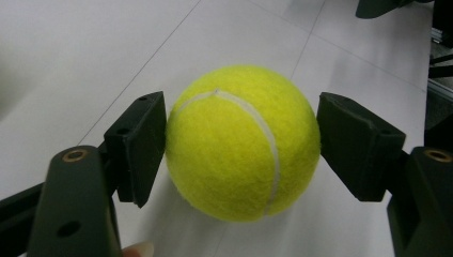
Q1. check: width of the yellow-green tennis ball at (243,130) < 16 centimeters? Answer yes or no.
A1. yes

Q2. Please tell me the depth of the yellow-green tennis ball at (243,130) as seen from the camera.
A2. 8.2 centimeters, roughly.

